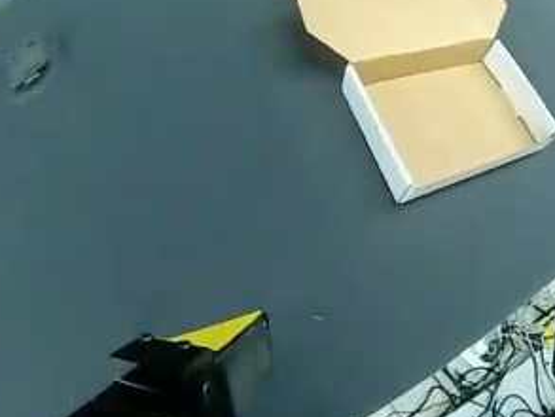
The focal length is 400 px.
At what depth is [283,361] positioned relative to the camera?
316 mm

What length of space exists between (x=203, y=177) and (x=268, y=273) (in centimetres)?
10.9

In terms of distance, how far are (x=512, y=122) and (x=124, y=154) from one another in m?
0.43

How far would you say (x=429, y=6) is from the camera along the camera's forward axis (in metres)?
0.39

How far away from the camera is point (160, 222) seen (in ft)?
1.18

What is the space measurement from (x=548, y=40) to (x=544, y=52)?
0.108ft

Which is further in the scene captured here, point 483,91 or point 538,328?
point 538,328

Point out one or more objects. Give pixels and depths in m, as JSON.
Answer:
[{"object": "box", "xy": [446, 116], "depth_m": 0.394}]

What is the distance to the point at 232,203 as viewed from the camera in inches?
14.34

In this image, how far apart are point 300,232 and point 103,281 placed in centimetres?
19.2

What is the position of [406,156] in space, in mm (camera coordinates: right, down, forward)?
(127, -52, 377)

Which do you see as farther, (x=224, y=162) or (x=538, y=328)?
(x=538, y=328)

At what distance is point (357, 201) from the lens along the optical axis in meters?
0.36

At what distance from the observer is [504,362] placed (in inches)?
36.70

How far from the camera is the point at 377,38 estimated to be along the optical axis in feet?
1.23

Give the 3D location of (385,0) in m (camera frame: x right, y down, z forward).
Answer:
(0.106, -0.228, 0.384)

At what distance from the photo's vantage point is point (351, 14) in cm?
37.7

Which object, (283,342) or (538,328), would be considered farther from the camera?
(538,328)
